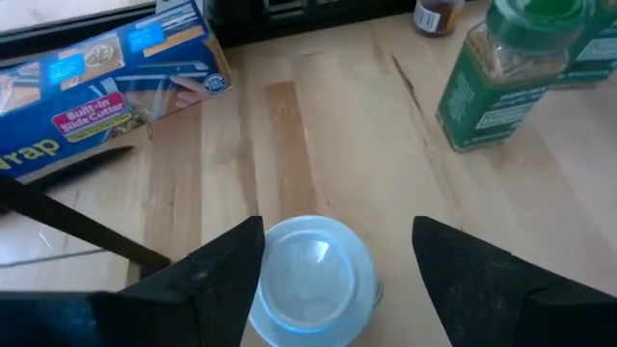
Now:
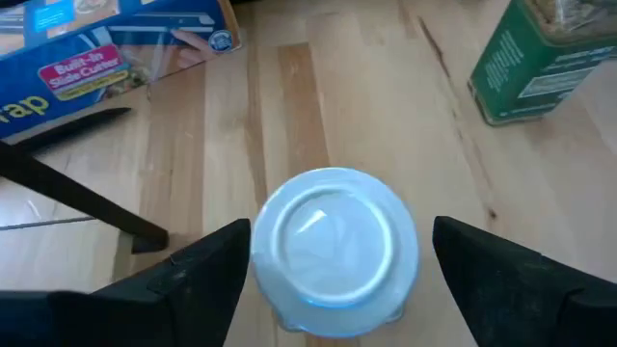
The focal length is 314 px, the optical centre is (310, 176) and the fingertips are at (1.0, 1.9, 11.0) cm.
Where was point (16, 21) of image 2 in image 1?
[32, 75]
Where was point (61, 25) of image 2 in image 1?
[73, 78]
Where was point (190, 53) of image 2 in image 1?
[187, 95]
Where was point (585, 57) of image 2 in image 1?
[525, 95]
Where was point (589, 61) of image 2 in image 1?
[529, 98]
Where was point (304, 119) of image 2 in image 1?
[291, 150]
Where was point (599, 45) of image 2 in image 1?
[533, 86]
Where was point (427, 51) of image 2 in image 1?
[400, 85]
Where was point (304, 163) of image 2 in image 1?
[292, 192]
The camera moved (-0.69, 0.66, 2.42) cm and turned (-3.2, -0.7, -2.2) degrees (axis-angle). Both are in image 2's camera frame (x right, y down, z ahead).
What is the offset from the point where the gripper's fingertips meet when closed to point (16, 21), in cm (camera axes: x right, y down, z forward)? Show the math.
Same point in image 1: (32, 75)
Lens distortion: small
Corrected for the turn = (32, 75) rotated by (3.2, 0.7, 2.2) degrees = (38, 46)
Shift in y = 46 - 21 = 25 px
Pixels from centre = 46 - 176 = -130 px
Depth = (focal length · move down - pixels from centre · move ahead) / shift = (314 · 0.66 - (-130) · 2.42) / 25 = (207.24 - (-314.6)) / 25 = 521.84 / 25 = 20.9 cm
Right of the camera ≈ -19.8 cm
Down from the camera ≈ -10.4 cm
From the fingertips = (right, down, depth) - fingertips = (-19.8, -10.4, 20.9) - (1.0, 1.9, 11.0) = (-20.8, -12.3, 9.9) cm
If I closed now, would that point be between the fingertips? no
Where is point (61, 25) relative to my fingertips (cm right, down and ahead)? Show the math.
Same point in image 1: (73, 78)
Lens distortion: small
Corrected for the turn = (73, 78) rotated by (3.2, 0.7, 2.2) degrees = (79, 50)
Shift in y = 50 - 25 = 25 px
Pixels from centre = 50 - 176 = -126 px
Depth = (focal length · move down - pixels from centre · move ahead) / shift = (314 · 0.66 - (-126) · 2.42) / 25 = (207.24 - (-304.92)) / 25 = 512.16 / 25 = 20.5 cm
Right of the camera ≈ -16.6 cm
Down from the camera ≈ -10.0 cm
From the fingertips = (right, down, depth) - fingertips = (-16.6, -10.0, 20.5) - (1.0, 1.9, 11.0) = (-17.6, -11.9, 9.5) cm
If I closed now, would that point be between the fingertips? no
